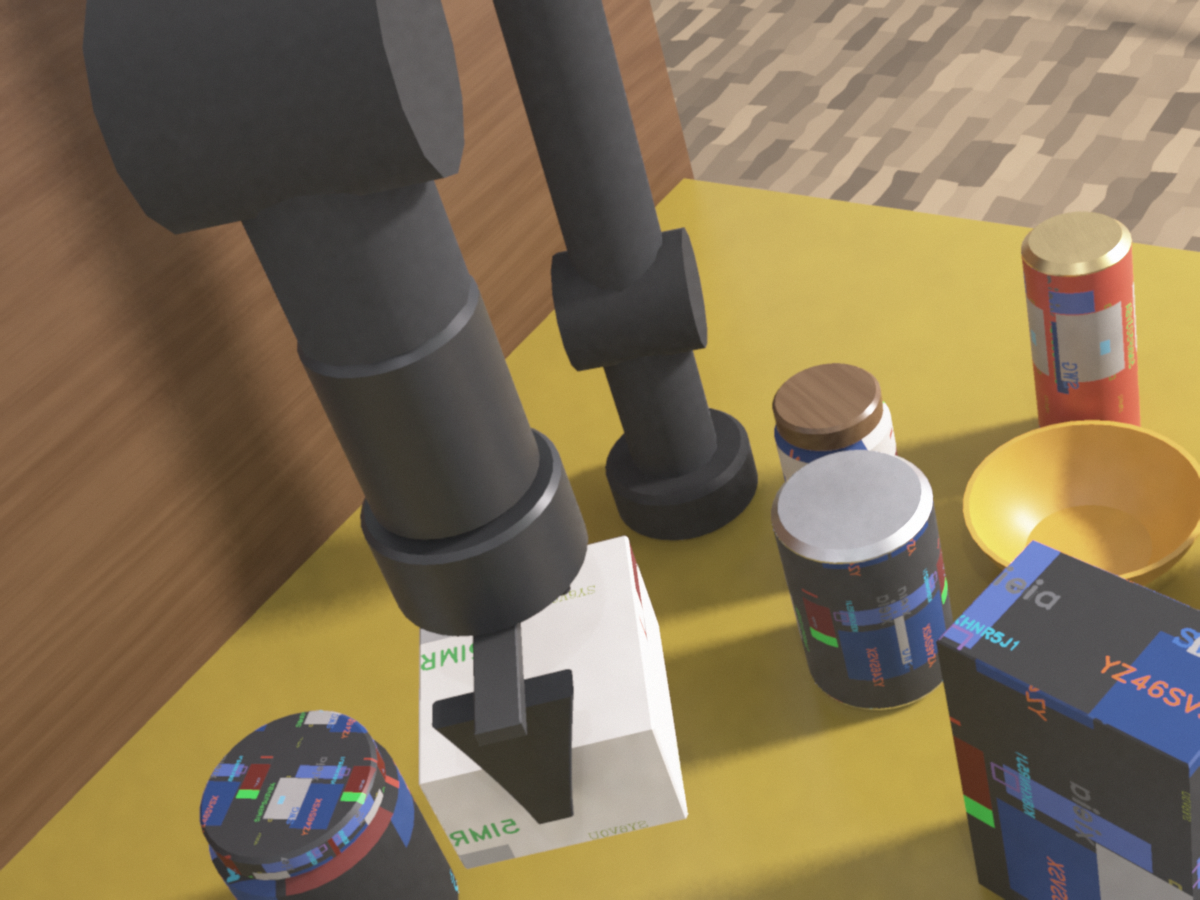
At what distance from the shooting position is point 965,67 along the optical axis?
267.4cm

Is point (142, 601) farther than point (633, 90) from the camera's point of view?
No

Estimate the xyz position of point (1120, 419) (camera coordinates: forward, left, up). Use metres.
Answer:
(0.830, -0.274, 0.016)

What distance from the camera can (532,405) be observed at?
3.354ft

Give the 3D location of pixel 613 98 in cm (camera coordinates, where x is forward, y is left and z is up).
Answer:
(75.2, -0.6, 16.8)

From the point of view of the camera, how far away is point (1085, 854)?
1.959ft

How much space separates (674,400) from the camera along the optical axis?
0.85 m

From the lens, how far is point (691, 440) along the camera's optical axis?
34.11 inches

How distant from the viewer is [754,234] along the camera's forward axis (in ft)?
3.63

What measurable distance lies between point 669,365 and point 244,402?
0.25 metres

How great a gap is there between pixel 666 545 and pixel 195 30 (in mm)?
575

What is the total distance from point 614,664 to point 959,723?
180 mm

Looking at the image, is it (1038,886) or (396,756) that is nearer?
(1038,886)

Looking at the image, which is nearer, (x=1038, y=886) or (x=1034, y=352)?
(x=1038, y=886)

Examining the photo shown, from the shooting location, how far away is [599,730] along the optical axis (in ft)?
1.55

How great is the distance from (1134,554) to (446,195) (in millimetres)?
466

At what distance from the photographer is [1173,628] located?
557 mm
